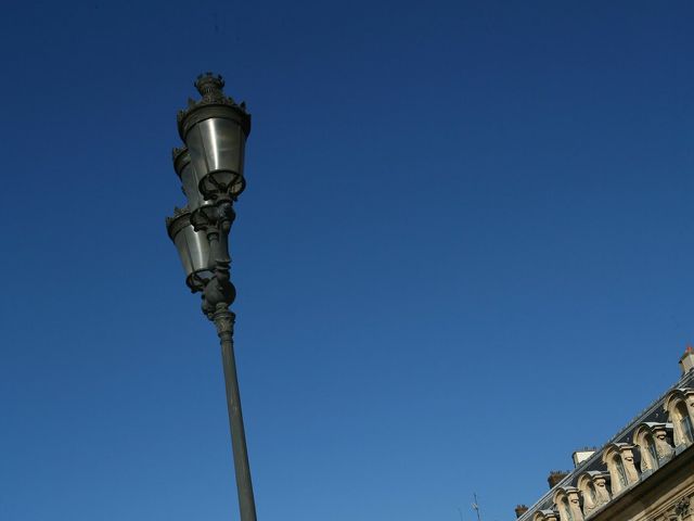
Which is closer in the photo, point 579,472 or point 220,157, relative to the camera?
point 220,157

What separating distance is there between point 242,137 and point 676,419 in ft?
138

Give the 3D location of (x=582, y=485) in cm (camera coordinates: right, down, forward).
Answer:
(1321, 1260, 5859)

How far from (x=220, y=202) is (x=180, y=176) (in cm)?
145

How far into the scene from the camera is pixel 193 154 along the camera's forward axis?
12.7 metres

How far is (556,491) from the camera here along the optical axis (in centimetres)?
6144

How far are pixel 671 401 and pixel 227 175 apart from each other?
4255cm

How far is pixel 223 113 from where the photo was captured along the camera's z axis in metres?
12.8

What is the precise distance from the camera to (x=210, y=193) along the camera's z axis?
12.6 m

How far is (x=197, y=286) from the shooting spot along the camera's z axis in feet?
42.7

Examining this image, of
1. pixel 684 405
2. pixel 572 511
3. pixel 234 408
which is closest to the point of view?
pixel 234 408

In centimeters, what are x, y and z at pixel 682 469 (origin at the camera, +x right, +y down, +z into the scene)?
(1565, 974, 4878)

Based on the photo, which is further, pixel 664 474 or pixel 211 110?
pixel 664 474

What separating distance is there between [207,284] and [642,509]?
44.3 meters

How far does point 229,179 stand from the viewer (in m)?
12.7

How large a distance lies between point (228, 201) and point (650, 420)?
47395mm

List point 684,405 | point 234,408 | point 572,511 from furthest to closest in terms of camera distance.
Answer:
point 572,511 → point 684,405 → point 234,408

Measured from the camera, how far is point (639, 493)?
52.0 m

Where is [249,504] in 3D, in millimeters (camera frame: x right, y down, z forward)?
(-1014, 2544, 10930)

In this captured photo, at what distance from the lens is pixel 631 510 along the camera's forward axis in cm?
5297

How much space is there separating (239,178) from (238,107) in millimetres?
912

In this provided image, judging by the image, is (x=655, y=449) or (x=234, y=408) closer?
(x=234, y=408)

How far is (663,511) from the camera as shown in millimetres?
50156
